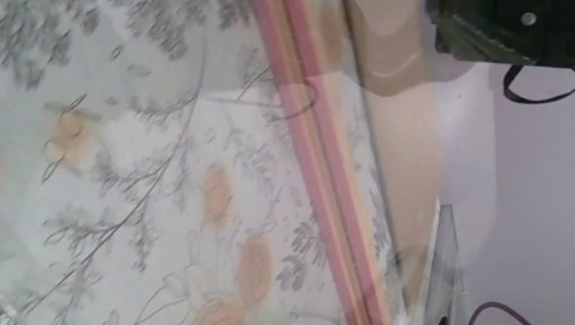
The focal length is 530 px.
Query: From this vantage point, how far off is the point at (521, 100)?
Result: Approx. 0.656 m
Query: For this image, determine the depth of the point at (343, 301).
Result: Approx. 0.300 m
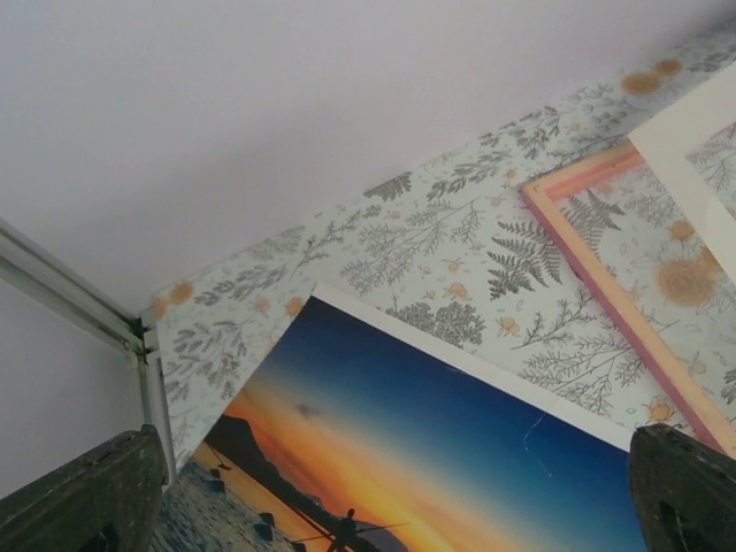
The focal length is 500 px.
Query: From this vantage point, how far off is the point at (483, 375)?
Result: Approx. 0.418 m
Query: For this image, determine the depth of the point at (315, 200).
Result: Approx. 0.555 m
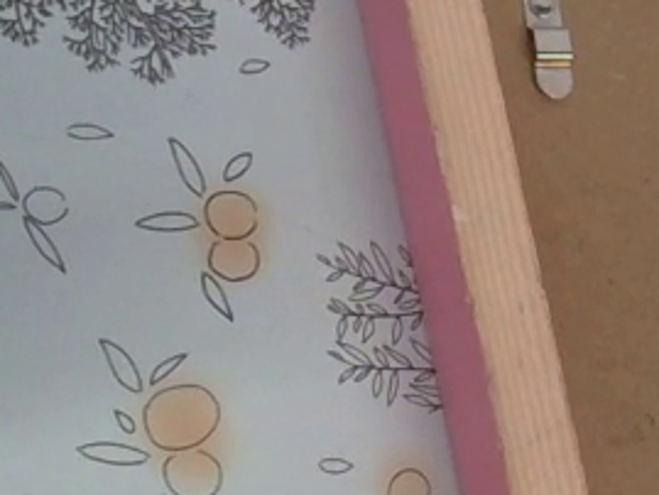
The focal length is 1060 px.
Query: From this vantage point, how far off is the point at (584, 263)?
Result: Approx. 0.204 m
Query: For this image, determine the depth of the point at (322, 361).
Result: Approx. 0.190 m
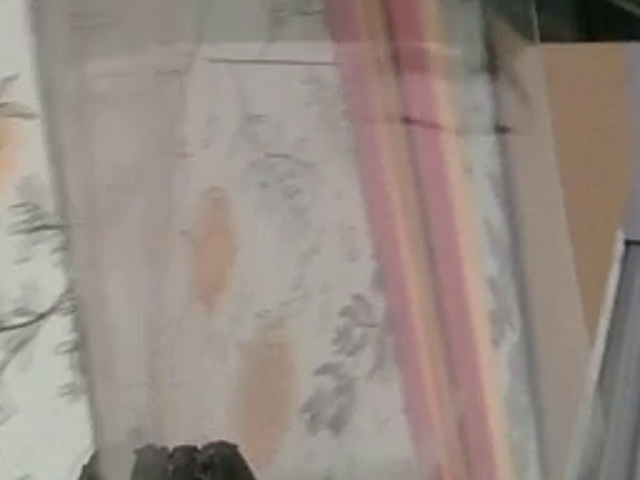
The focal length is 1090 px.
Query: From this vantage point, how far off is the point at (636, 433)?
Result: Approx. 0.732 m
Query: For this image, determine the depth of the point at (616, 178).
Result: Approx. 0.677 m
